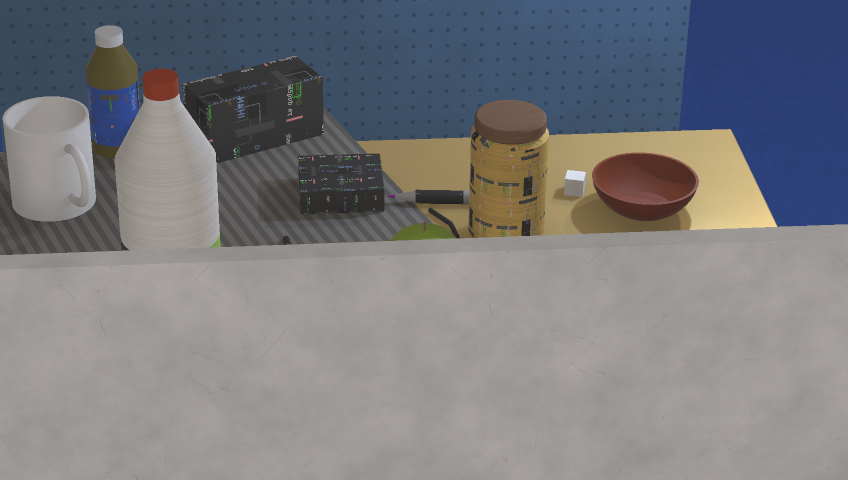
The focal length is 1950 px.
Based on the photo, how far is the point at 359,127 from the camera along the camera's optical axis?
8.336ft

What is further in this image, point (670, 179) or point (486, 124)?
point (670, 179)

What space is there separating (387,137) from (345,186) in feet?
1.594

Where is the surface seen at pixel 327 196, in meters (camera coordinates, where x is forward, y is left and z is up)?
(2.070, 0.102, 0.046)

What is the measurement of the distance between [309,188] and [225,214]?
94 millimetres

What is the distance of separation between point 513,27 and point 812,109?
1.806 meters

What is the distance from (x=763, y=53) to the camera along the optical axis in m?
4.378

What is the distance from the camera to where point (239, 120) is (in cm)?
216.2

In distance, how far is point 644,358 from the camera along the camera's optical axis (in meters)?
1.490

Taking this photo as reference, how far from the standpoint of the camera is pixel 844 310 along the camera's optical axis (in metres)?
1.484

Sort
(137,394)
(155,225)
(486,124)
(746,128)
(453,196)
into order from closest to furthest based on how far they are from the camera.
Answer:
(137,394) < (155,225) < (486,124) < (453,196) < (746,128)

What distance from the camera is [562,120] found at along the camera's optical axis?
8.408 feet

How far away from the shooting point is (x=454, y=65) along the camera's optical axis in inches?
98.69

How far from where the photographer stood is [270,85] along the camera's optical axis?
217.5cm

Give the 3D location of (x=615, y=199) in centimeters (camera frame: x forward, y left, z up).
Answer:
(204.2, -20.1, 4.2)

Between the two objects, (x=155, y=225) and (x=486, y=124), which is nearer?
(x=155, y=225)

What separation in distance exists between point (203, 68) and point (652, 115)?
1.941ft
